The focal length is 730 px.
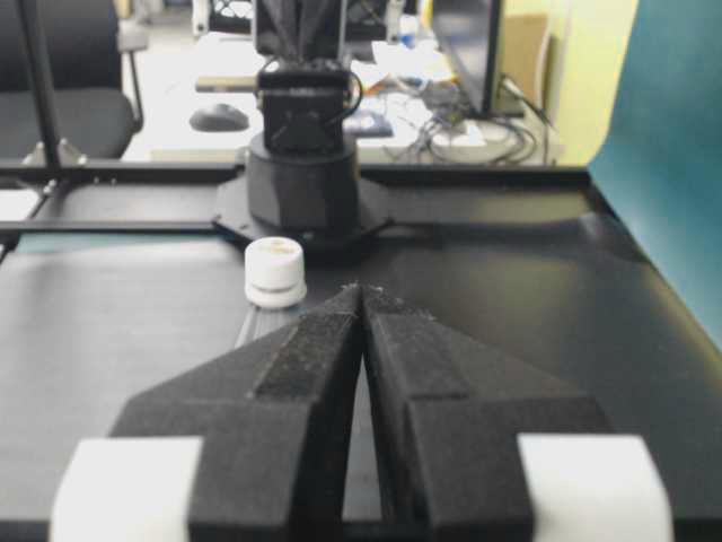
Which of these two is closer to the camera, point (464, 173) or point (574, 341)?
point (574, 341)

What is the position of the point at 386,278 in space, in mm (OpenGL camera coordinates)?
(25, 3, -617)

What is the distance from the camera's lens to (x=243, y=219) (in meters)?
0.65

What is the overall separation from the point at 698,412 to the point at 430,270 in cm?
24.3

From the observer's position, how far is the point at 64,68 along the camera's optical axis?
2209 mm

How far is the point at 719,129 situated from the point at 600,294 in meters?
0.15

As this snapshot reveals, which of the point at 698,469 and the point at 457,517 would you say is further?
the point at 698,469

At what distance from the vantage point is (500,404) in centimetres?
8.6

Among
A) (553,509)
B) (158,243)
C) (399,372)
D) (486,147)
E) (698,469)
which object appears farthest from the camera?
(486,147)

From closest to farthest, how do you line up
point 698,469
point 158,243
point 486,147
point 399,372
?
1. point 399,372
2. point 698,469
3. point 158,243
4. point 486,147

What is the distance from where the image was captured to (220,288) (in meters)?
0.59

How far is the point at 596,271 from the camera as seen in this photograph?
64.0 centimetres

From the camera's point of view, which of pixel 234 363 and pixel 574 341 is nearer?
pixel 234 363

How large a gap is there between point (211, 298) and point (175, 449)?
1.670 ft

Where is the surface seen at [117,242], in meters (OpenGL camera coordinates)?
(-0.215, 0.035, -0.661)

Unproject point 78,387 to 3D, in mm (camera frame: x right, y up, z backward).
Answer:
(-183, -70, -481)

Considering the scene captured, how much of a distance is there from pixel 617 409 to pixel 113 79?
84.07 inches

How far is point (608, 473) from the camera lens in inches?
2.84

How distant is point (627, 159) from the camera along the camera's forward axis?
2.312 feet

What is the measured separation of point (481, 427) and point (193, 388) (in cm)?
3.6

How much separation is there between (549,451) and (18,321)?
547 mm

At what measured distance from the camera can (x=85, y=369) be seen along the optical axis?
19.63 inches

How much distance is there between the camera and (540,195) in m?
0.78
